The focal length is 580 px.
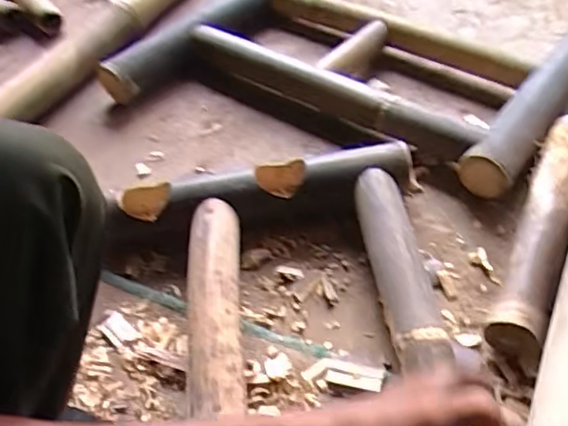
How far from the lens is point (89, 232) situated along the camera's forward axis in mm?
382

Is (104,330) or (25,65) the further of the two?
(25,65)

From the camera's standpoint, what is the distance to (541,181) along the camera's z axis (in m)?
0.730

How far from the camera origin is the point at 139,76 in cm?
99.6

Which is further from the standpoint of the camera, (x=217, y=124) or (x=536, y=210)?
(x=217, y=124)

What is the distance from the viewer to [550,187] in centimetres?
71.4

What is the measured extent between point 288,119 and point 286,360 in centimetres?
47.3

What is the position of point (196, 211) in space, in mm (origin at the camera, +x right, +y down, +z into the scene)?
(-108, -1, 745)

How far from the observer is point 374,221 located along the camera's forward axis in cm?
68.6

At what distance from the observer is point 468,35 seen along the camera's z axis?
3.524 ft

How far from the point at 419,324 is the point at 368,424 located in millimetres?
281

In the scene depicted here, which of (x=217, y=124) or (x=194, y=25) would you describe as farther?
(x=194, y=25)

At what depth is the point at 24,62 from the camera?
1.133 m

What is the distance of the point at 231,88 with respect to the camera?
1015mm

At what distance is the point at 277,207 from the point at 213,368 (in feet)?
0.813

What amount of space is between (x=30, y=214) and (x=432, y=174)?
62.5 centimetres

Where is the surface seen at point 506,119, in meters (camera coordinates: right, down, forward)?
(0.331, -0.140, 0.827)

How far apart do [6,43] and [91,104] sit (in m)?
0.278

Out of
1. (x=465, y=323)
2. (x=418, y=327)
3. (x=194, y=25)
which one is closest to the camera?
(x=418, y=327)

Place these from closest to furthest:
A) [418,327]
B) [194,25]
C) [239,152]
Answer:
1. [418,327]
2. [239,152]
3. [194,25]

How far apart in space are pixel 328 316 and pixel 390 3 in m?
0.799

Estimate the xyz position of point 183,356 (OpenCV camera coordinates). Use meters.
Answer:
(-0.113, 0.165, 0.679)

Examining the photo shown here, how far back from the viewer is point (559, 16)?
3.508 ft
